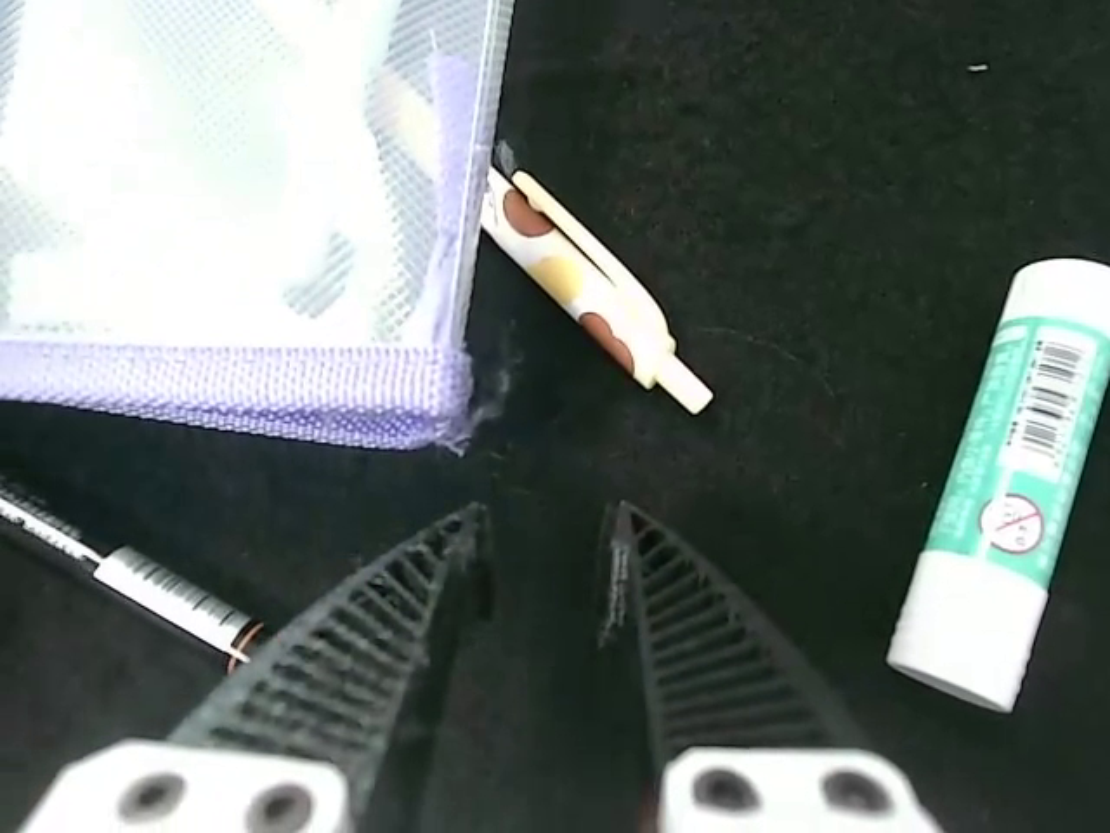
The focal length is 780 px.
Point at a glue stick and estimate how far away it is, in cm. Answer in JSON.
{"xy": [998, 488], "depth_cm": 14.2}
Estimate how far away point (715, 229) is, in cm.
16.9
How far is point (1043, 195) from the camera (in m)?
0.170
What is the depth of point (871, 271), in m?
0.166
